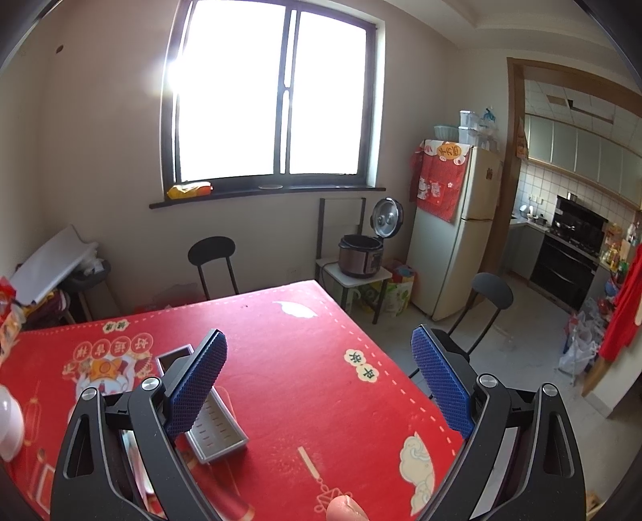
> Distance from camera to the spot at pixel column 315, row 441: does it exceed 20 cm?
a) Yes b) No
a) Yes
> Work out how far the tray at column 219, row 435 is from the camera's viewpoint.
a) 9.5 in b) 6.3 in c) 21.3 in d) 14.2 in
d) 14.2 in
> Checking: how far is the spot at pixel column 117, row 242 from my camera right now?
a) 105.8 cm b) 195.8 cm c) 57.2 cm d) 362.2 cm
a) 105.8 cm
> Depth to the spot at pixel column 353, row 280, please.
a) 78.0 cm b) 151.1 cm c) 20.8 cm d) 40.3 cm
b) 151.1 cm
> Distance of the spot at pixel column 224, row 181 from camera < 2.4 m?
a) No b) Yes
b) Yes
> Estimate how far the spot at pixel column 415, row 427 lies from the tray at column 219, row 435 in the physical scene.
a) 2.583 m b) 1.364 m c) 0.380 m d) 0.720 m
c) 0.380 m
